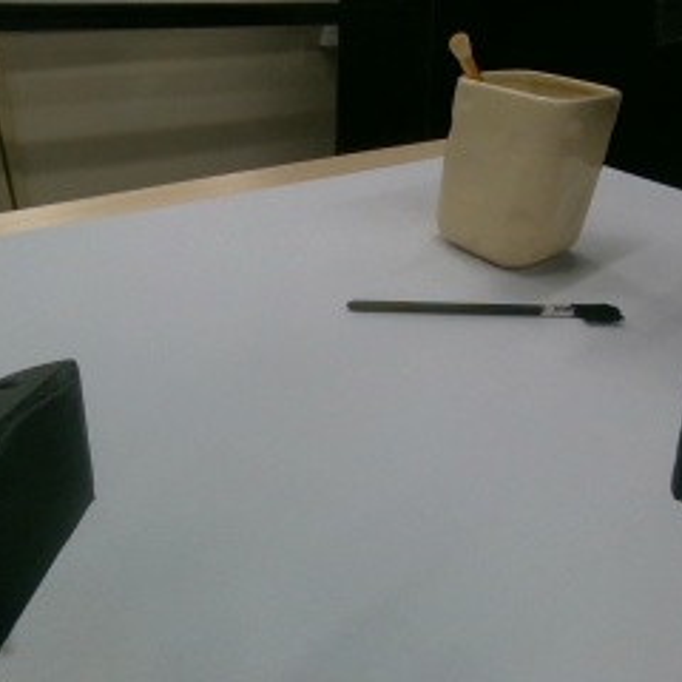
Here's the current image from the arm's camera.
Q1. Measure the width of the cup at <532, 120> from the image.
[A] 97mm
[B] 52mm
A1. A

